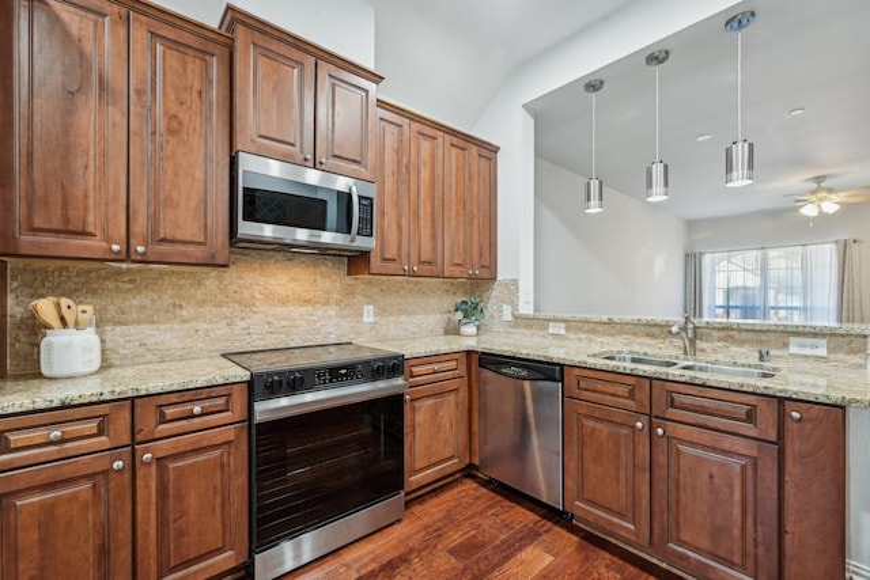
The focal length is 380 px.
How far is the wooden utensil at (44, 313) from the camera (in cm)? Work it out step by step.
Endpoints: (42, 297), (50, 329)
Real size ≈ 12.9 cm
Apparent size = √((50 - 42)² + (329 - 297)²) = 33 px
Depth = focal length × real size / apparent size = 380 × 12.9 / 33 = 148.5 cm
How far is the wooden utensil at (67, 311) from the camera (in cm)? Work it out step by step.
Endpoints: (66, 297), (72, 329)
Real size ≈ 13.1 cm
Apparent size = √((72 - 66)² + (329 - 297)²) = 33 px
Depth = focal length × real size / apparent size = 380 × 13.1 / 33 = 150.8 cm
